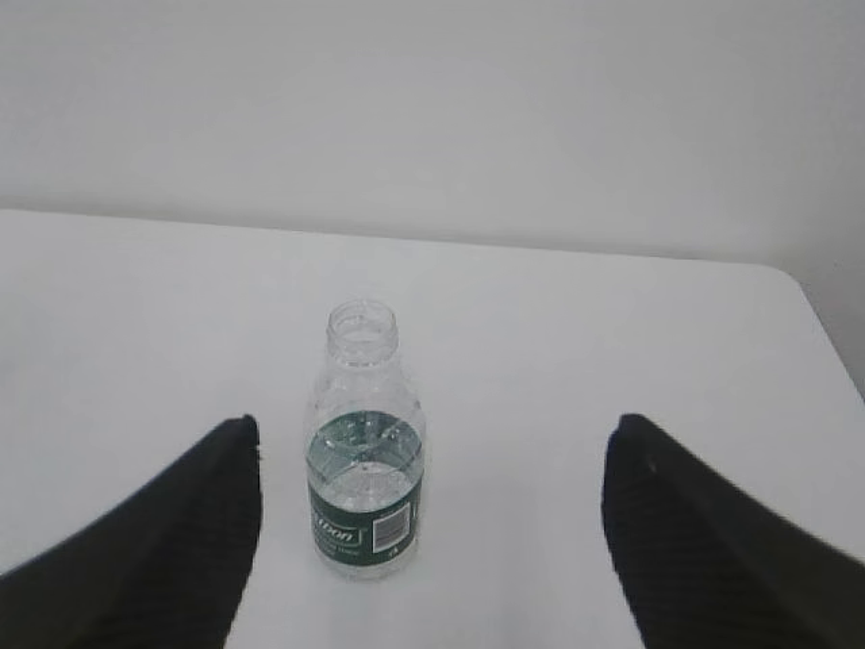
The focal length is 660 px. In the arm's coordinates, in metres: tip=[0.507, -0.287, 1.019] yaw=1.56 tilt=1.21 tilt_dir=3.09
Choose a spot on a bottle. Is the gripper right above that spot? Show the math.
Bottle: pixel (365, 459)
Going straight down, the gripper lands: below the picture
Gap right in the picture ≈ -0.010 m
Gap up in the picture ≈ 0.094 m
Picture right, in the arm's axes = (cos(yaw), sin(yaw)) = (cos(1.56), sin(1.56)) = (0.011, 1.000)
Picture up, in the arm's axes = (-sin(yaw), cos(yaw)) = (-1.000, 0.011)
Move = gap right × picture right + gap up × picture up = -0.010 × (0.011, 1.000) + 0.094 × (-1.000, 0.011) = (-0.094, -0.009) m
Target = tip + move = (0.507, -0.287) + (-0.094, -0.009) = (0.413, -0.296) m
Length of the move = √((-0.094)² + (-0.009)²) = 0.094 m
Lined up (within 0.02 m)? 0.094 ≥ 0.02, so no
